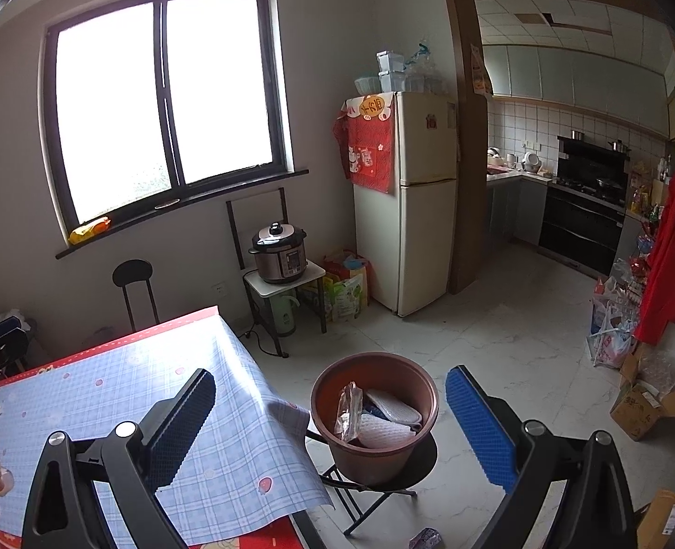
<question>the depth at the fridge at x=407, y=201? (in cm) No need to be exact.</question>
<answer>The fridge at x=407, y=201 sits about 145 cm away.</answer>
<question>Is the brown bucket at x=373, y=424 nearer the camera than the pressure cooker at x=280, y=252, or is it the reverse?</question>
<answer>The brown bucket is closer.</answer>
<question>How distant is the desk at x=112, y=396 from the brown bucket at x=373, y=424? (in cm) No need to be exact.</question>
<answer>The distance is about 62 cm.</answer>
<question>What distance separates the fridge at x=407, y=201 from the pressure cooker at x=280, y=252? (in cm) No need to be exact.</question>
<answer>They're about 71 cm apart.</answer>
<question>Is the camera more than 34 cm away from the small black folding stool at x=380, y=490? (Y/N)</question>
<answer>Y</answer>
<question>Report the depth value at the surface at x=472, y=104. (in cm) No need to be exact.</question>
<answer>The depth is 142 cm.</answer>
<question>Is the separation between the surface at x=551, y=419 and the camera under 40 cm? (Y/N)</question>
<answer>N</answer>
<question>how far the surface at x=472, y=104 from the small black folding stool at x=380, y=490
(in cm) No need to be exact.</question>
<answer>About 197 cm apart.</answer>
